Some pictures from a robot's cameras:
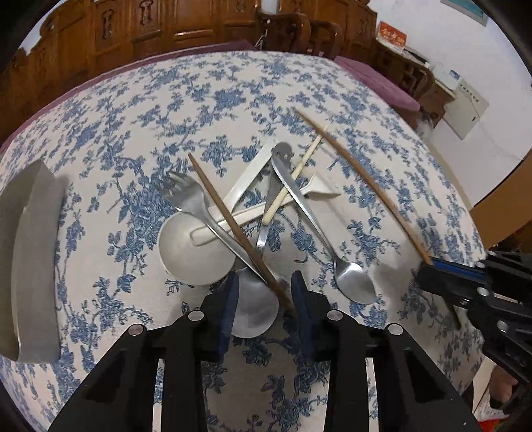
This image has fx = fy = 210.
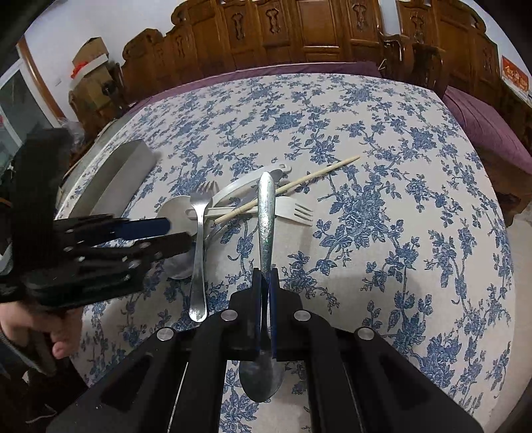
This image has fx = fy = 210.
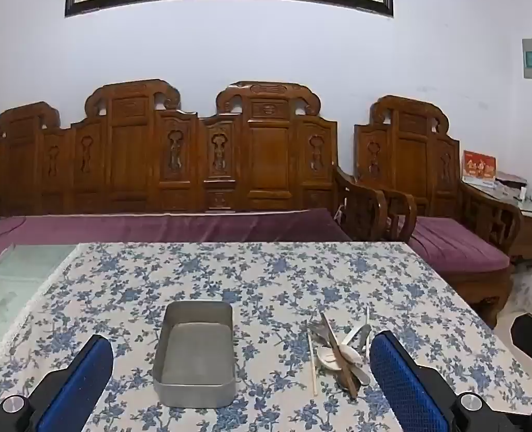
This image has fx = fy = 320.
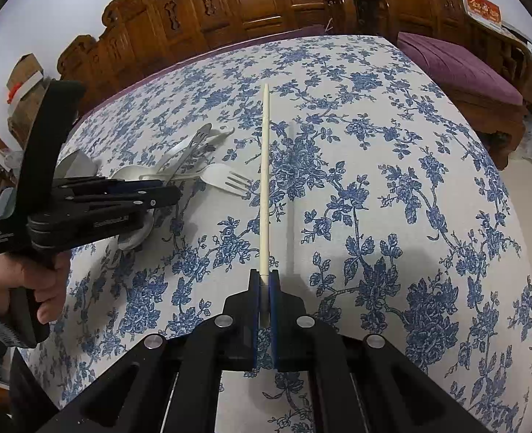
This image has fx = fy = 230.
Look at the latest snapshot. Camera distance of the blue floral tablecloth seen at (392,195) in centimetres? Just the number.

16.5

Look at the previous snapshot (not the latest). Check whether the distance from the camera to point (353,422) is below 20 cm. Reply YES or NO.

NO

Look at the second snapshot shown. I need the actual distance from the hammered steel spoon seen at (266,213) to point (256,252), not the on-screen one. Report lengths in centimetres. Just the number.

8.2

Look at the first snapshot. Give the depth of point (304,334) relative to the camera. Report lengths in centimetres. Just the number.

7.8

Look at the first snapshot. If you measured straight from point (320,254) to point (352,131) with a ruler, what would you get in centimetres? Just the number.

20.1

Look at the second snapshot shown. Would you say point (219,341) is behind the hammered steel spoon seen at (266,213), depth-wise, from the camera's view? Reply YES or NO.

NO

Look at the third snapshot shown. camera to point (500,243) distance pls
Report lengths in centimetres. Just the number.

128.4

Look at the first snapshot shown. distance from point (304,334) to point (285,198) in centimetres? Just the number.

11.1

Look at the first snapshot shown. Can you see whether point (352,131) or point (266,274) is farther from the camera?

point (352,131)

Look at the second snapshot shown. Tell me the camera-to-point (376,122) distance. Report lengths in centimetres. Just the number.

27.1

